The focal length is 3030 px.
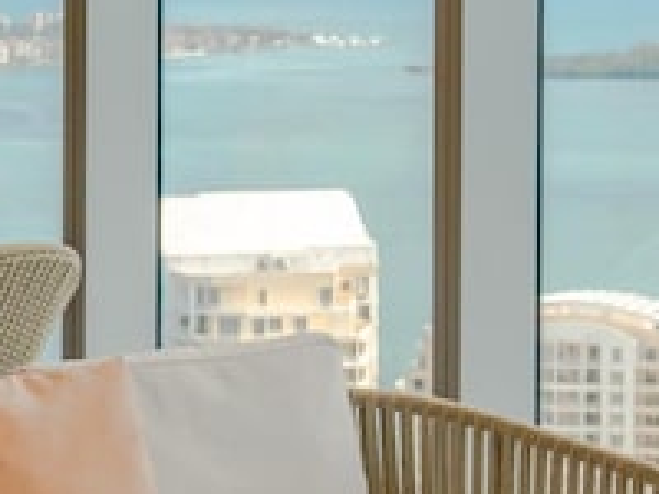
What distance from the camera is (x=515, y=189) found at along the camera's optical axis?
5593mm

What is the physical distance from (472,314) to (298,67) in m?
0.78

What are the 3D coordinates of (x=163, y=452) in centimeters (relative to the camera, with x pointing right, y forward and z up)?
(-25, 459, -31)

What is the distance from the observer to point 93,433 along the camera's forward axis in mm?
4356

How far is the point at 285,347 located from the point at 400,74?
3.88 feet

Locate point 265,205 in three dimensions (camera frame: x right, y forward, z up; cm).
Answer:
(-13, 621, 8)

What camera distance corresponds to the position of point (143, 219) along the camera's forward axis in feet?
21.2

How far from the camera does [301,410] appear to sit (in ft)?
15.6

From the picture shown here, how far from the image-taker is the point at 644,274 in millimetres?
5385

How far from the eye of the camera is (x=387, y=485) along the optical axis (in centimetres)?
493

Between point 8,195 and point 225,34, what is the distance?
0.87 m

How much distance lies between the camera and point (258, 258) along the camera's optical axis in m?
6.25

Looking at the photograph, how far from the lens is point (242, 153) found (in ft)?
20.5

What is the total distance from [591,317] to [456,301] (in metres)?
0.27

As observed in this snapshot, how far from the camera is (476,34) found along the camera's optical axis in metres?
5.60

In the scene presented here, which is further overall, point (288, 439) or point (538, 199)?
point (538, 199)

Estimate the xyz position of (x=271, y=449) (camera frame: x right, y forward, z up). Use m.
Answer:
(-0.09, 4.71, -0.31)

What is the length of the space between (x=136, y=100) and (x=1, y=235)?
658 mm

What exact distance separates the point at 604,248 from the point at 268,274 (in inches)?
39.3
